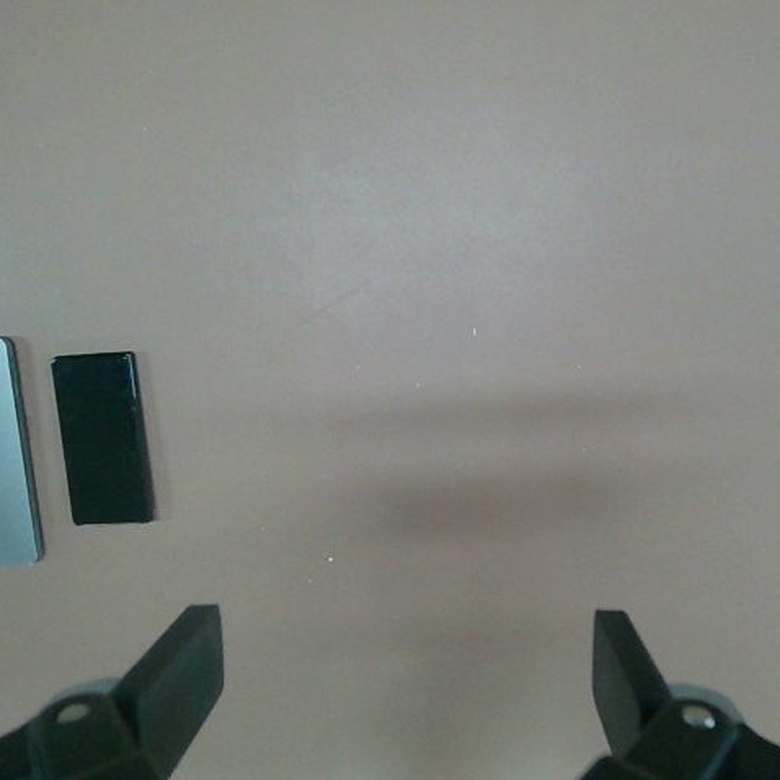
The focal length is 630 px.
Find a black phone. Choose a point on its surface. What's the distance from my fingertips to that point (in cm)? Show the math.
Where the fingertips would meet: at (414, 624), depth ≈ 16.4 cm
Black phone: at (101, 436), depth ≈ 56.4 cm
Ahead = object depth - fingertip depth = 56.4 - 16.4 = 40.0 cm
Right of the fingertips ≈ -30.7 cm
Down from the fingertips ≈ -2.2 cm
Total distance = √(ahead² + right² + down²) = √(40.0² + (-30.7)² + (-2.2)²) = 50.5 cm
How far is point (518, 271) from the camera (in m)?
0.55
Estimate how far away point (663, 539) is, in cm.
59.0
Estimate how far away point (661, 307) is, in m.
0.56
